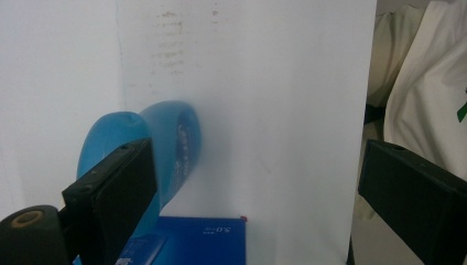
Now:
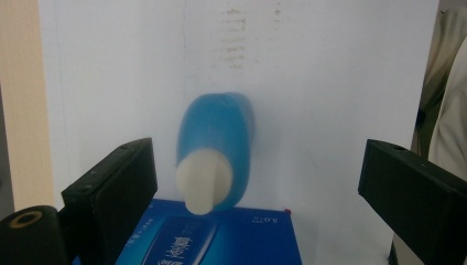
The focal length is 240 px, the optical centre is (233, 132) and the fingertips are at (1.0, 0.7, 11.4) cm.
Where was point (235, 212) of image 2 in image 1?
[185, 223]
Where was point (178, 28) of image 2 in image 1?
[113, 34]
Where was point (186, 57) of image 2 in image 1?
[124, 65]
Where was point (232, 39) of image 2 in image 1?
[170, 43]
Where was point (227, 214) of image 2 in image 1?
[176, 227]
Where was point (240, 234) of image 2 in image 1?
[187, 250]
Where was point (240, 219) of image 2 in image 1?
[190, 231]
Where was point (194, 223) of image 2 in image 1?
[139, 241]
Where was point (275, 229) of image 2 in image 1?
[226, 239]
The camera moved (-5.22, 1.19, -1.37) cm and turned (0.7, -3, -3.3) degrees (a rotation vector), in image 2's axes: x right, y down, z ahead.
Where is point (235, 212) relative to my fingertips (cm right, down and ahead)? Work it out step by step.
Match in image 1: (185, 223)
Lens distortion: small
Without the rotation = (185, 223) rotated by (-0.7, 3, 3.3) degrees = (193, 223)
Parallax in x = 193 − 235 = -42 px
Pixels from centre = 193 − 233 = -40 px
Depth = (focal length × move right − pixels from centre × move ahead) / parallax = (240 × (-5.22) − (-40) × (-1.37)) / (-42) = (-1252.8 − 54.8) / (-42) = -1307.6 / (-42) = 31.1 cm
Right of the camera = (x − centre x) × depth / focal length = (235 − 233) × 31.1 / 240 = 0.3 cm
Down from the camera = (y − centre y) × depth / focal length = (212 − 132) × 31.1 / 240 = 10.4 cm
Offset = (right, down, depth) − fingertips = (0.3, 10.4, 31.1) − (1.0, 0.7, 11.4) = (-0.7, 9.7, 19.7) cm
Between the fingers? no
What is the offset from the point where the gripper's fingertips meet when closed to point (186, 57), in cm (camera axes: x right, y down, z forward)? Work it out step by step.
Match in image 1: (124, 65)
Lens distortion: small
Without the rotation = (124, 65) rotated by (-0.7, 3, 3.3) degrees = (143, 64)
Parallax in x = 143 − 186 = -43 px
Pixels from centre = 143 − 233 = -90 px
Depth = (focal length × move right − pixels from centre × move ahead) / parallax = (240 × (-5.22) − (-90) × (-1.37)) / (-43) = (-1252.8 − 123.3) / (-43) = -1376.1 / (-43) = 32.0 cm
Right of the camera = (x − centre x) × depth / focal length = (186 − 233) × 32.0 / 240 = -6.3 cm
Down from the camera = (y − centre y) × depth / focal length = (57 − 132) × 32.0 / 240 = -10.0 cm
Offset = (right, down, depth) − fingertips = (-6.3, -10.0, 32.0) − (1.0, 0.7, 11.4) = (-7.3, -10.7, 20.6) cm
Between the fingers? no
